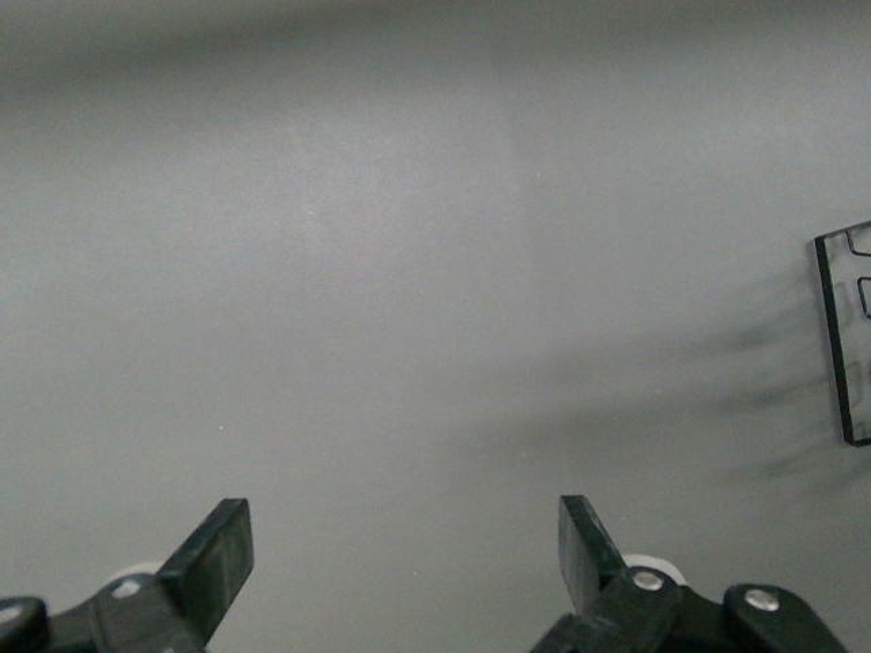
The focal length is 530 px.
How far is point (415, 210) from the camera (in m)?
0.533
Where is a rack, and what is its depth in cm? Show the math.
Pixel: (843, 342)
Edges: (841, 230), (841, 427)
Size in pixels = 427 - 230 = 197 px
Physical size ≈ 20.7 cm
Depth = focal length · physical size / size in pixels = 530 · 20.7 / 197 = 55.7 cm
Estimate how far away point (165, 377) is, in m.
0.566
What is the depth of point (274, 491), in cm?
58.3
